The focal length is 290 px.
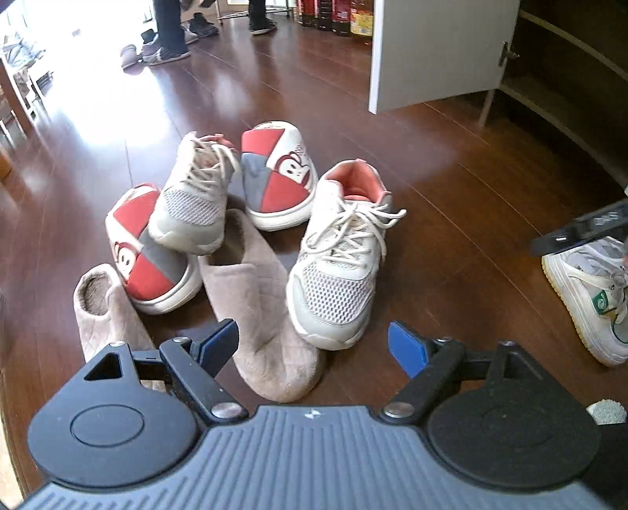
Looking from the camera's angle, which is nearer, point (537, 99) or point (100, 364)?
point (100, 364)

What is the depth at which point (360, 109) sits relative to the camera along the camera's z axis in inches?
24.07

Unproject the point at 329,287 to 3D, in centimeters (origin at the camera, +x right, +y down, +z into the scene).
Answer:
(1.4, 2.7, 28.8)

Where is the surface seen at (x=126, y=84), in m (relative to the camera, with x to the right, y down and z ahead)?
(-0.842, -0.783, 0.928)

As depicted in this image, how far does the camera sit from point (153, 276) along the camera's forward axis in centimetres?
32.7

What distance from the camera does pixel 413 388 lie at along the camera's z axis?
0.070 meters

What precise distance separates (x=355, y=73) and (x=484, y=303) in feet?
2.429

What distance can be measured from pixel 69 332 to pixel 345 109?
710 millimetres

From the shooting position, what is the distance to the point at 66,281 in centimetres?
38.5

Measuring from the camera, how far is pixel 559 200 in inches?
18.04

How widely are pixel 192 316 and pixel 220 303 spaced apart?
8.7 centimetres

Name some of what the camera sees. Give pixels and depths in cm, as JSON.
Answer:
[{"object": "long beige slipper", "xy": [255, 310], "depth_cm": 30.6}, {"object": "wood floor", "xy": [451, 204], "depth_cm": 44.6}]

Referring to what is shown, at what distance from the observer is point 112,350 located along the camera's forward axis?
0.078 metres

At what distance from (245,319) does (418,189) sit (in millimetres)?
350

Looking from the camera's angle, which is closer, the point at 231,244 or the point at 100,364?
the point at 100,364

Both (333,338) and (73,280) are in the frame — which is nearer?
(333,338)

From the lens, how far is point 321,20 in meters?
1.040

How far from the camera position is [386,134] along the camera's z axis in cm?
55.3
